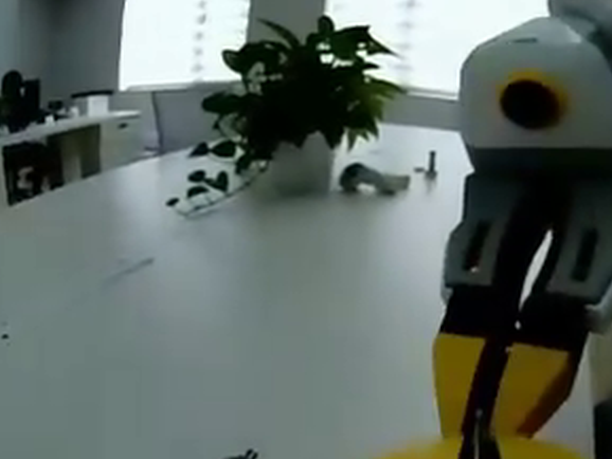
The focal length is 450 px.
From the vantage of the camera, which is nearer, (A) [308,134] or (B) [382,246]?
(B) [382,246]

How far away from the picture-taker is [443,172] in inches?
43.77

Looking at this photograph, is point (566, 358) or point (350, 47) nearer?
point (566, 358)

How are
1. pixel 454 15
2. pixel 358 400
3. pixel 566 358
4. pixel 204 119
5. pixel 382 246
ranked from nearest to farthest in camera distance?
pixel 566 358 < pixel 358 400 < pixel 382 246 < pixel 204 119 < pixel 454 15

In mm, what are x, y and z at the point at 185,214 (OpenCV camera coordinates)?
(-228, -27, 816)

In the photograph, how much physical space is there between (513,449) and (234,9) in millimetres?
3500

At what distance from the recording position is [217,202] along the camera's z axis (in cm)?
88.3

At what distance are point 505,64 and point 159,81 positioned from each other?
400.3 cm

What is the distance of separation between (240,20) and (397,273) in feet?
9.993

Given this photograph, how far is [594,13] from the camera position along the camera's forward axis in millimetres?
138

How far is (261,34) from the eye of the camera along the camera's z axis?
2887 mm

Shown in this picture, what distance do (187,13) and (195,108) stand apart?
2143 mm

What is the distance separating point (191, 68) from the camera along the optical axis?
11.303ft

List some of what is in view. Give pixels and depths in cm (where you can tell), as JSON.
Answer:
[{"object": "white table", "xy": [39, 358]}, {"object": "potted plant", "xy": [293, 96], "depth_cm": 87.4}]

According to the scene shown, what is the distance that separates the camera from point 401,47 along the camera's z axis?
2.452 m

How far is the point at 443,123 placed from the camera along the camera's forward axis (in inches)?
94.02

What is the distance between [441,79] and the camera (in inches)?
93.53

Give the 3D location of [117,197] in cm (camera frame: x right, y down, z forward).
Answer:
(-43.6, -7.0, 95.3)
